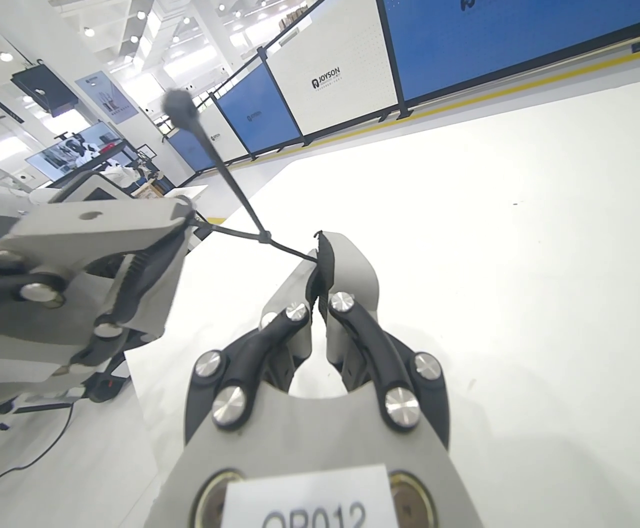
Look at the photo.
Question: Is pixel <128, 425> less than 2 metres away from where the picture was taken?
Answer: Yes

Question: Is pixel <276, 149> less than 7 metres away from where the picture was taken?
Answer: Yes

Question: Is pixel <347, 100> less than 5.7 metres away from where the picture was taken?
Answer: Yes

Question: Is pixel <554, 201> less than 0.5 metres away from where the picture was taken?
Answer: Yes

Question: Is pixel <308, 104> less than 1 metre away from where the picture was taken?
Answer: No

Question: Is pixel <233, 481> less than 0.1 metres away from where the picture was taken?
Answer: Yes

